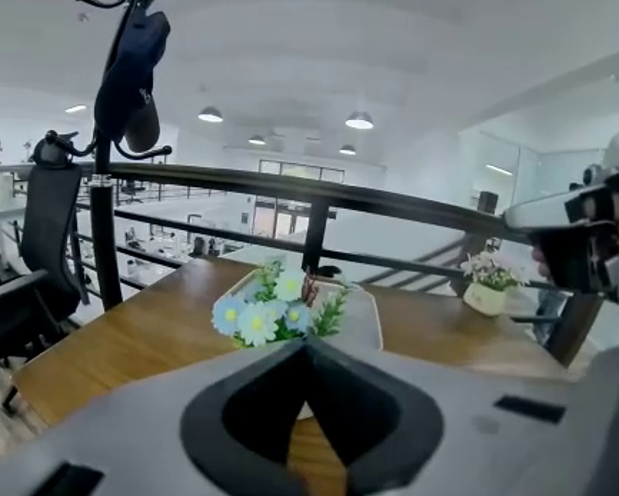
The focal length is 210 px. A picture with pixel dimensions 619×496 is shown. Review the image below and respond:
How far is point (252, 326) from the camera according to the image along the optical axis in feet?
0.573

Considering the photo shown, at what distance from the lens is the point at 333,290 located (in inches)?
21.01

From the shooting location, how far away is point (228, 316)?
19.0cm

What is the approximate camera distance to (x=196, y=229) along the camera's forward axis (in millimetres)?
771

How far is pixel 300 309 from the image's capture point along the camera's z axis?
219 millimetres

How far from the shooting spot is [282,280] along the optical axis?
229 mm
